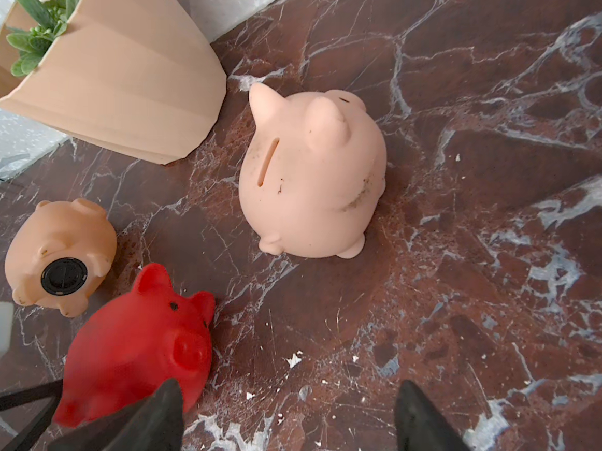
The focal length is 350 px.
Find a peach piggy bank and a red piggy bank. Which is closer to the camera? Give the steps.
Peach piggy bank: at (312, 183), depth ≈ 21.6 cm
Red piggy bank: at (142, 342), depth ≈ 26.7 cm
Comparison: 21.6 < 26.7
Answer: peach piggy bank
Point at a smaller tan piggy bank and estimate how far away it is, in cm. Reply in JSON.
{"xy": [63, 247], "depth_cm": 37.3}
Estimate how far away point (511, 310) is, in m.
0.220
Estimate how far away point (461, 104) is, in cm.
27.8
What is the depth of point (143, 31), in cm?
31.5
